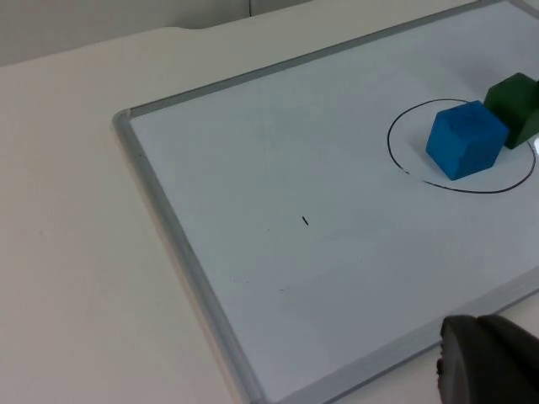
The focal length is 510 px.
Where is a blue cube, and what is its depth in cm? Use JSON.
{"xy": [468, 136], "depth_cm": 48.0}
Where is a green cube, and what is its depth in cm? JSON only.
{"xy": [511, 100], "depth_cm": 51.1}
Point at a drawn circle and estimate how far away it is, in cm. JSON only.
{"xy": [514, 167], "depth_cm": 52.4}
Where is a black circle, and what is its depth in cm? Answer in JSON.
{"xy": [439, 185], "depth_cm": 51.0}
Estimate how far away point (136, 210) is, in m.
0.500
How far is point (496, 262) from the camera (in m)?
0.451
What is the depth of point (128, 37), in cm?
70.8
